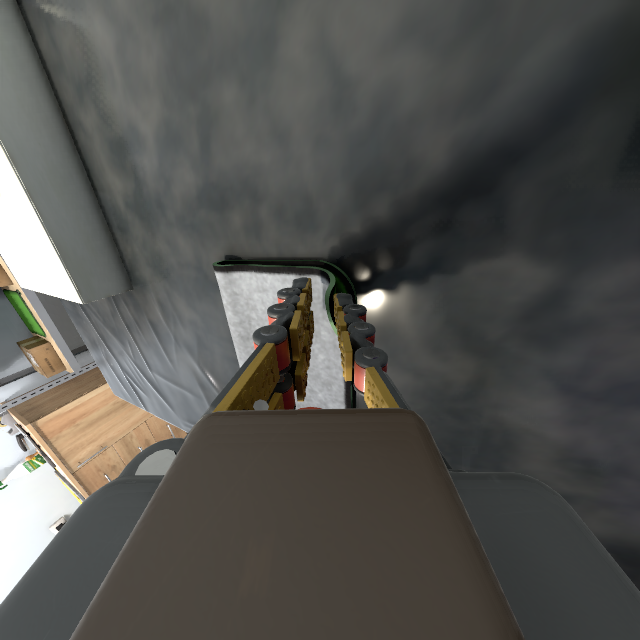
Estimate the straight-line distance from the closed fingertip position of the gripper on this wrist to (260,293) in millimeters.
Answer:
94

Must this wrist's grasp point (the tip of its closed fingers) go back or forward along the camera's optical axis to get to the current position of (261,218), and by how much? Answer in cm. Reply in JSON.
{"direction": "forward", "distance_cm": 4.1}

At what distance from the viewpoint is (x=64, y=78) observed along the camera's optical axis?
0.249m

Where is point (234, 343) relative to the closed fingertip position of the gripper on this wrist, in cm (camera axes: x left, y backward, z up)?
(10.1, -11.0, -3.0)

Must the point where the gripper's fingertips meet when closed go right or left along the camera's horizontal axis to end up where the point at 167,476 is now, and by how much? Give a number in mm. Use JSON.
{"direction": "left", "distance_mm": 19}

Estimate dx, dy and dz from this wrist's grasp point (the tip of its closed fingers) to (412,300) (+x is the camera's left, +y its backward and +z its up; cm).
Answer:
(-6.6, -1.1, 1.2)

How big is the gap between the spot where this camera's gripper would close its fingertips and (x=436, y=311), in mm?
82

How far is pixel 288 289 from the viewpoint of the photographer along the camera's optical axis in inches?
5.94

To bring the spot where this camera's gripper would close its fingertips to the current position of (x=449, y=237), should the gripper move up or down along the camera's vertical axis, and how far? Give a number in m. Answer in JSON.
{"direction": "up", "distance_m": 0.049}

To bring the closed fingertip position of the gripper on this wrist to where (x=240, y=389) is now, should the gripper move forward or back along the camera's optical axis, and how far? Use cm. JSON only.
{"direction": "back", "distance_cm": 9.6}

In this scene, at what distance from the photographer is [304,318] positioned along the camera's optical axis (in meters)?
0.135

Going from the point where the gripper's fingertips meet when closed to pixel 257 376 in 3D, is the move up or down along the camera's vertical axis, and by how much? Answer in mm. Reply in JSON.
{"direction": "down", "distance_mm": 22}

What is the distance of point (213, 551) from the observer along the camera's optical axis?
0.065ft

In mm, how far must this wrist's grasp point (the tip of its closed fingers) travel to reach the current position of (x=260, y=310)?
100

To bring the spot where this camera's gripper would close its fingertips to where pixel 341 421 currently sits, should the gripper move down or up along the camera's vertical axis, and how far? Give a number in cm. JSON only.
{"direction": "down", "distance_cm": 1.6}

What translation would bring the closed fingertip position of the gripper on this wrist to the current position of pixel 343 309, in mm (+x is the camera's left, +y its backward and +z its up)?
(-13, 13, 4)

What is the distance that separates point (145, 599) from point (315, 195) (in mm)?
199

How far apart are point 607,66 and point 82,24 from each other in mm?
378

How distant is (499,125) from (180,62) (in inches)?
9.05

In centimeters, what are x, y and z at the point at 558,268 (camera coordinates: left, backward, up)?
(-13.3, -13.6, 2.9)
